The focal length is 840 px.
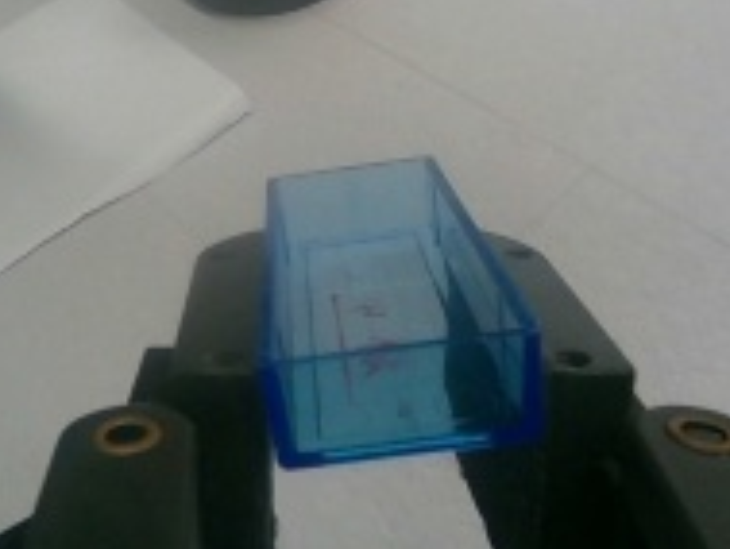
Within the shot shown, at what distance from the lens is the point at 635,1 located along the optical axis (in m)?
0.280

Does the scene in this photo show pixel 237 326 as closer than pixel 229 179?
Yes

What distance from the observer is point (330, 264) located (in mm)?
112

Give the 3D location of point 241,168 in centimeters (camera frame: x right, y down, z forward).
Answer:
(-3.8, -3.2, 25.3)

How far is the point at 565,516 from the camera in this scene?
0.080 meters

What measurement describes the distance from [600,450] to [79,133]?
230 mm

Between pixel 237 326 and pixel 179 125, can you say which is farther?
pixel 179 125

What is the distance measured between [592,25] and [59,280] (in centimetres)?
18.5

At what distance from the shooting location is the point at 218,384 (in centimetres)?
7.7

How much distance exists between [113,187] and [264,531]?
191 mm

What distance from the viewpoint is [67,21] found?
0.996ft

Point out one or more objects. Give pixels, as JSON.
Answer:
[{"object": "see-through blue cap", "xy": [395, 315]}]

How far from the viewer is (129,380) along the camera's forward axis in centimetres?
21.3

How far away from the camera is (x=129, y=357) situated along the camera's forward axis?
0.217 m

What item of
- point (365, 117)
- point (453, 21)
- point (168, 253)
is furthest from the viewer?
point (453, 21)

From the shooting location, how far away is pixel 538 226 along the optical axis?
0.232m

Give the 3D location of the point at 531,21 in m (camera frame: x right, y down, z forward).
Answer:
(0.054, -0.083, 0.280)

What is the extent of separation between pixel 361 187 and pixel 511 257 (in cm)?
4.3
